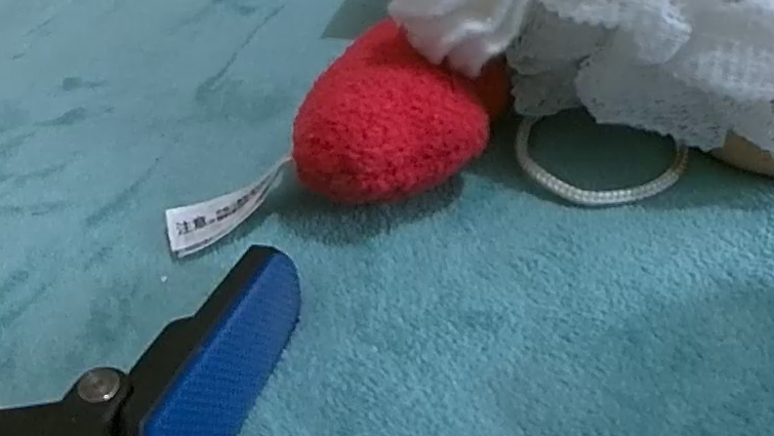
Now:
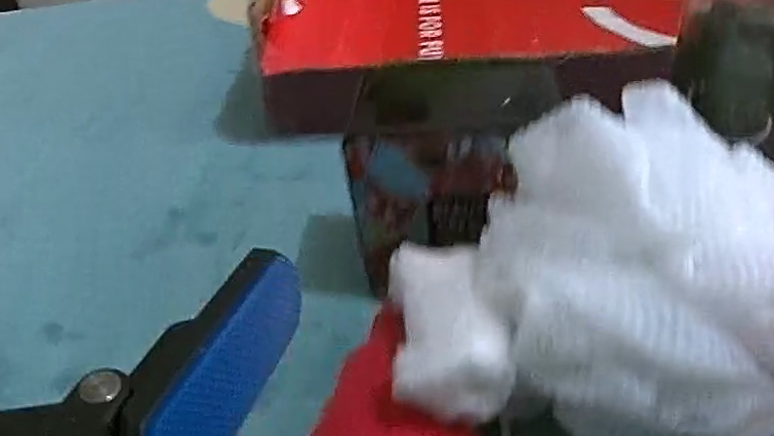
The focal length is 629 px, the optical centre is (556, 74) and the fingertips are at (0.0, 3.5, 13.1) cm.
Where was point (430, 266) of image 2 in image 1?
out of view
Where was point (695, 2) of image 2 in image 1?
out of view
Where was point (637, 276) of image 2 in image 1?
out of view
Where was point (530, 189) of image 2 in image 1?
out of view
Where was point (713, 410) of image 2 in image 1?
[760, 71]
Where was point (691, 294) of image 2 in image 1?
out of view
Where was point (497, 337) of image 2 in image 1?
out of view
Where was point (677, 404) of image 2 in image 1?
[716, 50]
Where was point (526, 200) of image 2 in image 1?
out of view
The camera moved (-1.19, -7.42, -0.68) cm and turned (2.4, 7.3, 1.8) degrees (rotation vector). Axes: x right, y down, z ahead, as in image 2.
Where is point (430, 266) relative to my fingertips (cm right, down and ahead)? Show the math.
Same point in image 1: out of view, so can't triangulate
Depth ≈ 14.2 cm
Right of the camera ≈ -3.0 cm
Down from the camera ≈ 4.5 cm
Offset = (right, down, depth) − fingertips = (-3.0, 4.5, 14.2) − (0.0, 3.5, 13.1) = (-3.0, 1.0, 1.1) cm
Between the fingers? maybe
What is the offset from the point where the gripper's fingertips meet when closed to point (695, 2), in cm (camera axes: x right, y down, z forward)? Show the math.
Same point in image 1: out of view, so can't triangulate
Depth ≈ 19.2 cm
Right of the camera = (x − centre x) × depth ÷ focal length = (695 − 556) × 19.2 ÷ 629 = 4.2 cm
Down from the camera = (y − centre y) × depth ÷ focal length = (2 − 74) × 19.2 ÷ 629 = -2.2 cm
Offset = (right, down, depth) − fingertips = (4.2, -2.2, 19.2) − (0.0, 3.5, 13.1) = (4.2, -5.7, 6.1) cm
Between the fingers? no
